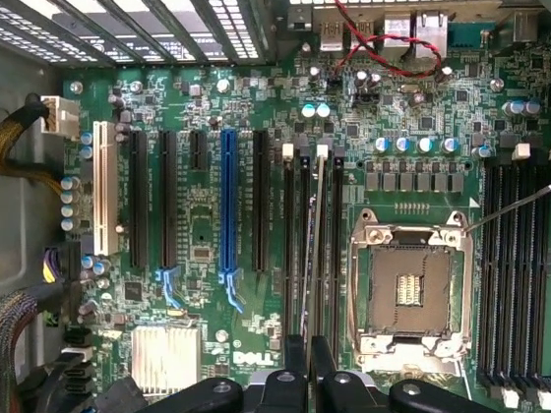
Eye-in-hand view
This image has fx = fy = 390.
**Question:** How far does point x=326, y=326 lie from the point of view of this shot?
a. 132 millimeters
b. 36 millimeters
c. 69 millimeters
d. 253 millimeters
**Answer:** d.

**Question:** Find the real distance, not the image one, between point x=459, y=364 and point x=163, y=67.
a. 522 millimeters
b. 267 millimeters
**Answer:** b.

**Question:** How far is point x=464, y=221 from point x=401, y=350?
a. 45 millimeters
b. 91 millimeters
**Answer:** b.

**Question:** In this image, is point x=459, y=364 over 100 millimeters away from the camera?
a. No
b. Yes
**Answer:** b.

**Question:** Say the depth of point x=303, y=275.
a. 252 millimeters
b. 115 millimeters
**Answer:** a.

